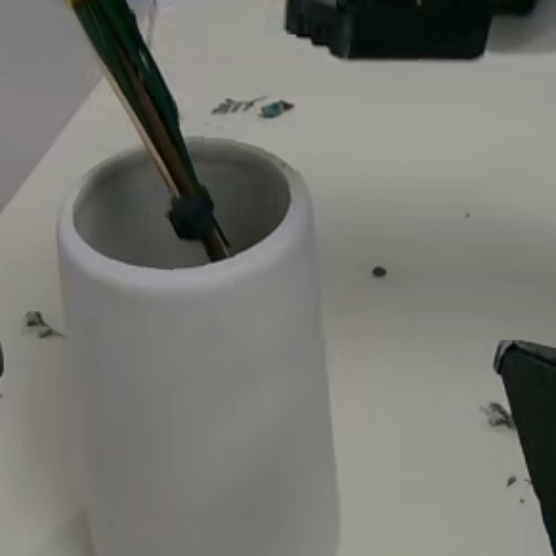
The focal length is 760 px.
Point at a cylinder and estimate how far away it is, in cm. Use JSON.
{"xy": [197, 386], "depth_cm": 16.0}
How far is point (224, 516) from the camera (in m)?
0.185
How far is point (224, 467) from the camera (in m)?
0.175
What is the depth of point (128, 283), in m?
0.149
